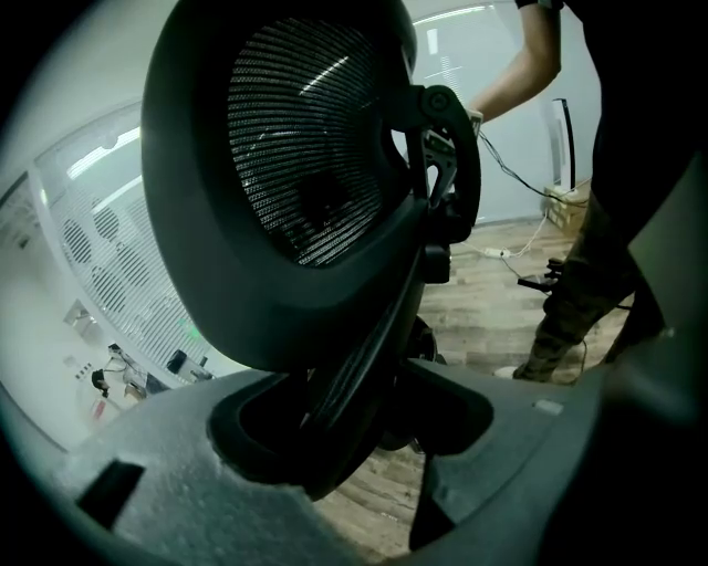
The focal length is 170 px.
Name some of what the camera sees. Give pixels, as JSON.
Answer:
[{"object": "black mesh-backed office chair", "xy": [300, 167]}]

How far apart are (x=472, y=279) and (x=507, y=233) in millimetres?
774

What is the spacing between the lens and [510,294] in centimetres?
92.5

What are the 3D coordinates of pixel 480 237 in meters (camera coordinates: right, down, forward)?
(1.305, -0.459, 1.464)

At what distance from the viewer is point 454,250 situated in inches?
59.36

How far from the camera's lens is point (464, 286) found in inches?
46.22

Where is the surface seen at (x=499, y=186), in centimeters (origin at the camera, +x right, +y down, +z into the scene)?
(152.4, -100.4, 128.6)

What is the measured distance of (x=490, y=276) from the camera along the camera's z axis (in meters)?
1.109

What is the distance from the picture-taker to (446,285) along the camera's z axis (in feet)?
4.149

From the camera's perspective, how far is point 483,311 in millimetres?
959

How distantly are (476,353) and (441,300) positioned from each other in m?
0.473

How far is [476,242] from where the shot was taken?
144.2 cm

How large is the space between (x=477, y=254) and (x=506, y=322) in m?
0.730

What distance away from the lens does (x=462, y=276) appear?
48.83 inches
